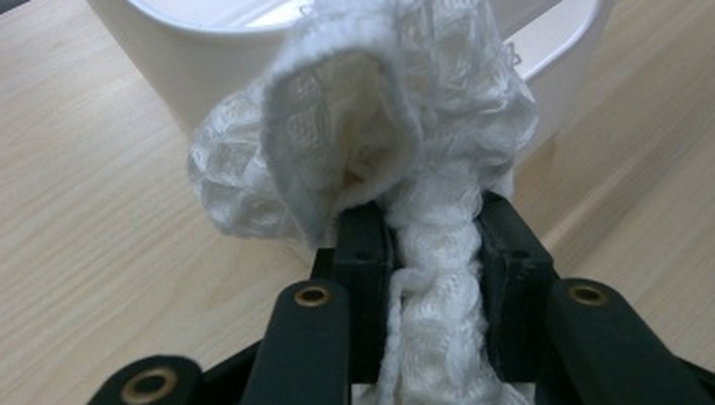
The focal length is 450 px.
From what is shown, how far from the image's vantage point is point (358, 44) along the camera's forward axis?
0.074 metres

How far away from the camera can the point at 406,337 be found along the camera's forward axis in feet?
0.258

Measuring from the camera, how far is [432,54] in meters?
0.078

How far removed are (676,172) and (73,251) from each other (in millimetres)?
323

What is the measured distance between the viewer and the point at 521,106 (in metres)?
0.089

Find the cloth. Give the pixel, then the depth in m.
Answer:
(403, 100), 0.077 m

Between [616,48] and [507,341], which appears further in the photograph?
[616,48]

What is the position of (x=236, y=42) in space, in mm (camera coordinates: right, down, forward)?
(-24, -31, 89)

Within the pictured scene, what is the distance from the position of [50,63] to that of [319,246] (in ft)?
1.155

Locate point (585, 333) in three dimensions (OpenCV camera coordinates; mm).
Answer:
(31, 18, 60)

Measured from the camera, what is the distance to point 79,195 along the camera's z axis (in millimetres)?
272

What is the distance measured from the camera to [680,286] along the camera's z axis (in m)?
0.192

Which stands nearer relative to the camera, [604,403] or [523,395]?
[604,403]

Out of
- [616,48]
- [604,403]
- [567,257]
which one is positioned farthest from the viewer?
[616,48]

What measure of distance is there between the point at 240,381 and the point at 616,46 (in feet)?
1.000

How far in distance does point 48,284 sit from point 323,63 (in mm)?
236

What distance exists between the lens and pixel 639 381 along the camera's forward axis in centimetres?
5.1

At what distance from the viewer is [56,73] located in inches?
13.35
